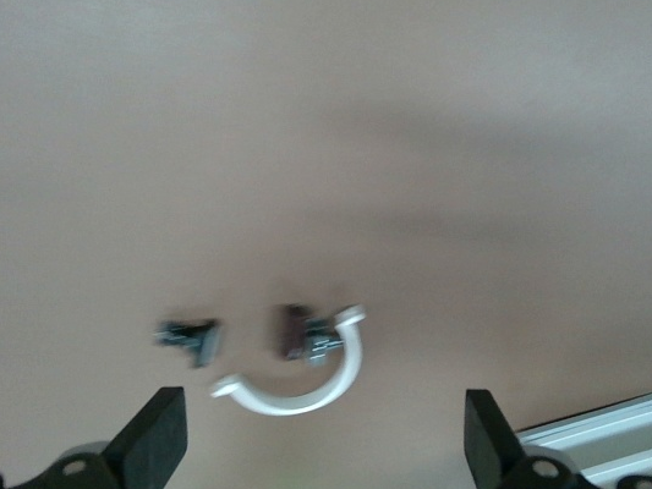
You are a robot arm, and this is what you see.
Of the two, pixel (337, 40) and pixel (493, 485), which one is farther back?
Pixel (337, 40)
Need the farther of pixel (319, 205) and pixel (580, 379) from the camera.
Pixel (580, 379)
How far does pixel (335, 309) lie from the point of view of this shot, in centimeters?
58.1cm
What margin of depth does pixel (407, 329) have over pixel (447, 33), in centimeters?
12.3cm
